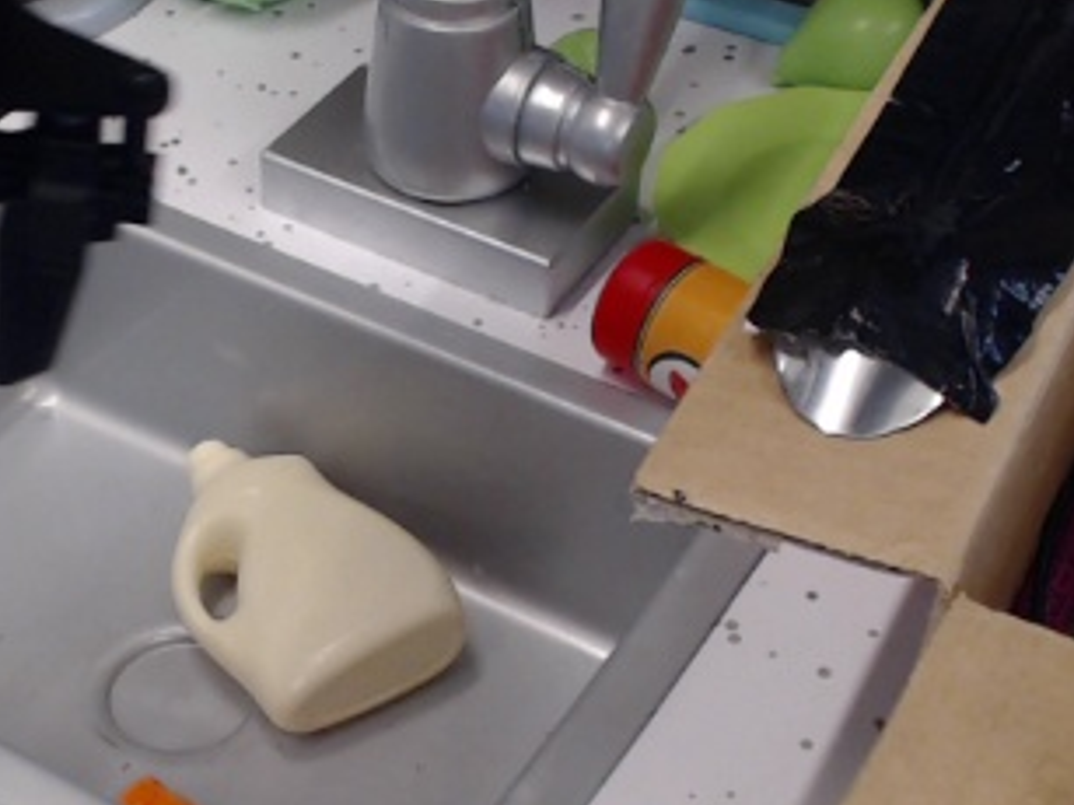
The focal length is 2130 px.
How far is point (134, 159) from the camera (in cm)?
38.9
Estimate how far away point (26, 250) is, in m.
0.391
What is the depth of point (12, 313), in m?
0.404
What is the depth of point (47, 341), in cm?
40.9
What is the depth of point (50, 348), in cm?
41.2
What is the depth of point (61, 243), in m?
0.389
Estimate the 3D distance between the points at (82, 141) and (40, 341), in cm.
4.4
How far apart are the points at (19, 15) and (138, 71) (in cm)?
2.6
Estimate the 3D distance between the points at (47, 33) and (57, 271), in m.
0.043
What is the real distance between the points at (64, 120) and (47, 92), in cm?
1.3
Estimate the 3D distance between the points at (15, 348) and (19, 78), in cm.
5.7
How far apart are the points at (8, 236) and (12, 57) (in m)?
0.032
